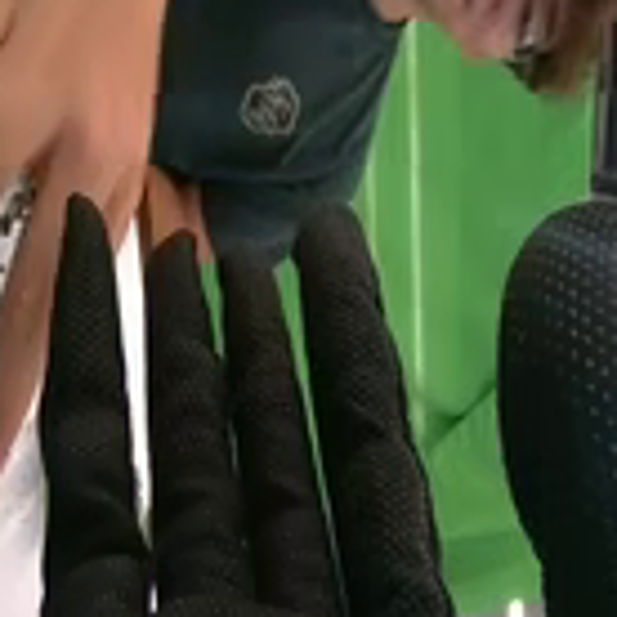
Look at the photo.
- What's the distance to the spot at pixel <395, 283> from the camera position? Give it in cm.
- The spot at pixel <395, 283> sits about 143.4 centimeters away.
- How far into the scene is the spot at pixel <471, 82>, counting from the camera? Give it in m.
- Depth: 1.433 meters.
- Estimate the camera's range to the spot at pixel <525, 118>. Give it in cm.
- Maybe 143.9 centimeters.
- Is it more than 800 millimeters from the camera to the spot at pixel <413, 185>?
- yes
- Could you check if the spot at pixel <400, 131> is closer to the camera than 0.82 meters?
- no
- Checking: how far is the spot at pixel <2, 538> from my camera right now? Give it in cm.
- Around 21.5 centimeters.
